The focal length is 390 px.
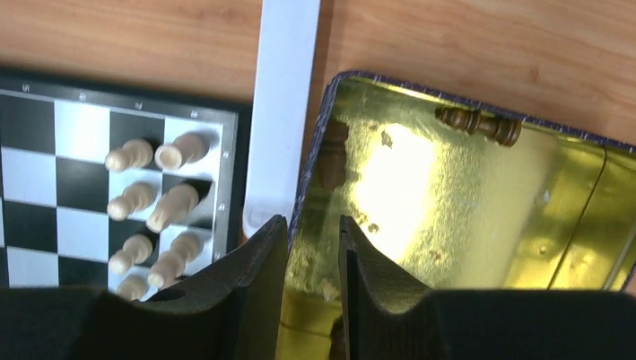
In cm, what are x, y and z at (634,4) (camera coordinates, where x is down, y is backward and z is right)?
(-9.6, -20.4, 17.3)

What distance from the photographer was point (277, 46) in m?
0.199

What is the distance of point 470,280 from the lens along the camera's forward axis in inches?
9.75

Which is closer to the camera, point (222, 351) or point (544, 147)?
point (222, 351)

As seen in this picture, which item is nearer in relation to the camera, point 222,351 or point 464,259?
point 222,351

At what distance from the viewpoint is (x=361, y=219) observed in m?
0.239

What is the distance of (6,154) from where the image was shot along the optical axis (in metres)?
0.226

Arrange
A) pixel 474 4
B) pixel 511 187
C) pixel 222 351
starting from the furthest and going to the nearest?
1. pixel 511 187
2. pixel 474 4
3. pixel 222 351

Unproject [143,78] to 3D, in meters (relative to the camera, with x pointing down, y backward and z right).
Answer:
(-0.059, -0.227, -0.102)

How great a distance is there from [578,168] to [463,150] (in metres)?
0.070

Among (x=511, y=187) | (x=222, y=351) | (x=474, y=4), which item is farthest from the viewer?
(x=511, y=187)

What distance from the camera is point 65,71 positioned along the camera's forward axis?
22.8 cm

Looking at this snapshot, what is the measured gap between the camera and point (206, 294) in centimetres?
7.5

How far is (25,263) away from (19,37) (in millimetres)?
136

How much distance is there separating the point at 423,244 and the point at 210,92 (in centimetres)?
16.0

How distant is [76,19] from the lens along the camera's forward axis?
0.721 ft

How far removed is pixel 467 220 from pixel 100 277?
0.231 metres

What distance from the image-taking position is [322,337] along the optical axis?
0.852 feet

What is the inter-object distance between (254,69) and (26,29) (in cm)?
13.2

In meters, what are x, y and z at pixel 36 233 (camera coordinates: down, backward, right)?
(0.033, -0.237, -0.171)

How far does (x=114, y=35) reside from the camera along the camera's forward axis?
0.221 meters

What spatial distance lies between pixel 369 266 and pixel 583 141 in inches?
7.24

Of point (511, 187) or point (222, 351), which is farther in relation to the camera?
point (511, 187)
